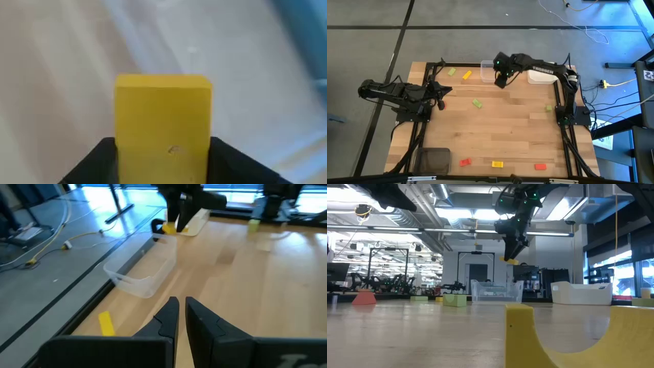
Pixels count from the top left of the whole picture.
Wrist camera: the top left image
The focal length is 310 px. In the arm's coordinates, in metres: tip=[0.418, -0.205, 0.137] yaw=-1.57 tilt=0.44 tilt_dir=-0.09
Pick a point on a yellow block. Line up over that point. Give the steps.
Yellow block: pixel (163, 160)
Where the gripper would land: (154, 155)
Gap right in the picture ~ 0.001 m
Gap up in the picture ~ -0.001 m
Picture right, in the arm's axes = (cos(yaw), sin(yaw)) = (cos(-1.57), sin(-1.57)) = (0.001, -1.000)
Picture up, in the arm's axes = (-sin(yaw), cos(yaw)) = (1.000, 0.001)
Move = gap right * picture right + gap up * picture up = 0.001 * (0.001, -1.000) + (-0.001) * (1.000, 0.001) = (-0.001, -0.001) m
New position = tip + move = (0.418, -0.205) + (-0.001, -0.001) = (0.417, -0.206) m
Length of the move = sqrt((-0.001)**2 + (-0.001)**2) = 0.001 m
Lined up to begin with (within 0.02 m)? 0.001 < 0.02, so yes
